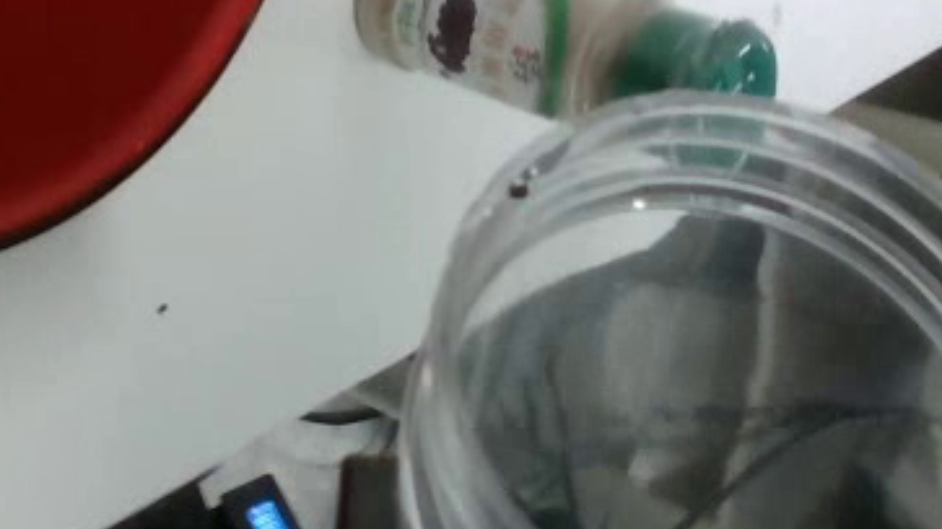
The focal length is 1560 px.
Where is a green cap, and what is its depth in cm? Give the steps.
Pixel: (681, 47)
Opposite edges: (624, 53), (774, 53)
Apparent size = 774 − 624 = 150 px
Real size ≈ 3.3 cm
Depth = focal length × real size / apparent size = 1560 × 3.3 / 150 = 34.3 cm
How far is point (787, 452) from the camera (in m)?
0.19
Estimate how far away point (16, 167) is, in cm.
27.5
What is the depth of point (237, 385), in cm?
41.8
